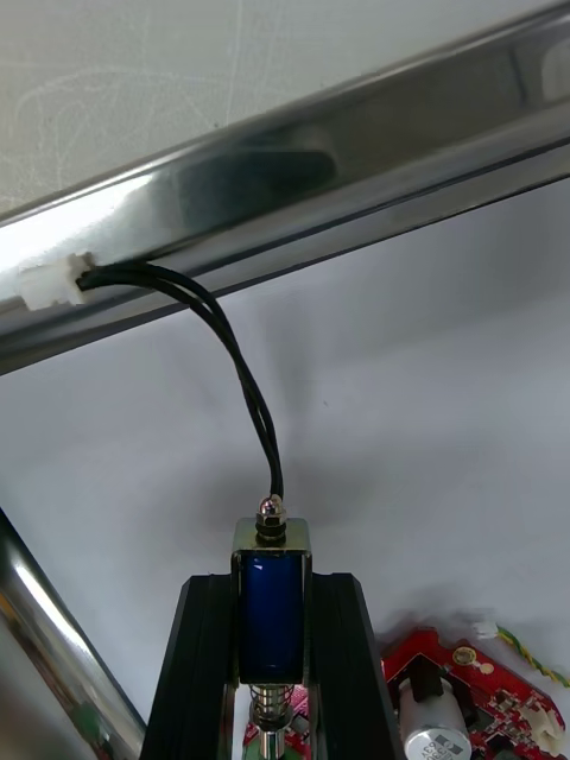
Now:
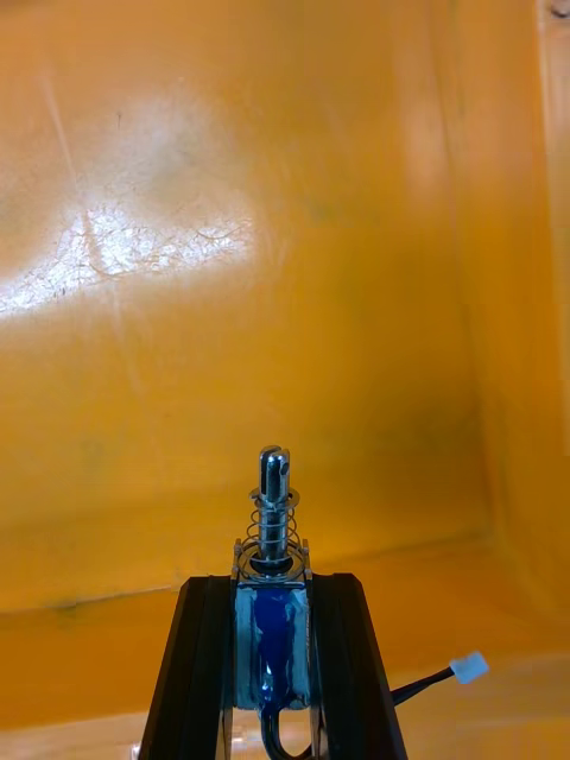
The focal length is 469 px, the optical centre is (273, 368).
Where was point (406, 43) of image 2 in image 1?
out of view
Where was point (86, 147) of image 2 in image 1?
out of view
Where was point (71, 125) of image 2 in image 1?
out of view
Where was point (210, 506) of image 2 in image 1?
out of view
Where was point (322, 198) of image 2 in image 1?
out of view
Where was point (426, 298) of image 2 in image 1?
out of view
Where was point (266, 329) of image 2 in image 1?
out of view
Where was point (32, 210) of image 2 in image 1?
out of view
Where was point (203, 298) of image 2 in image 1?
out of view
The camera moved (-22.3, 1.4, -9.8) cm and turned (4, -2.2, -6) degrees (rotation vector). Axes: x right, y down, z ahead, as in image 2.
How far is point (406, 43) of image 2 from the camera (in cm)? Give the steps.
Match in image 1: out of view, so can't triangulate
Depth ≈ 17.5 cm
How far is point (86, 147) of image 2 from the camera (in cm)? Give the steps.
Match in image 1: out of view, so can't triangulate
Depth ≈ 18.9 cm
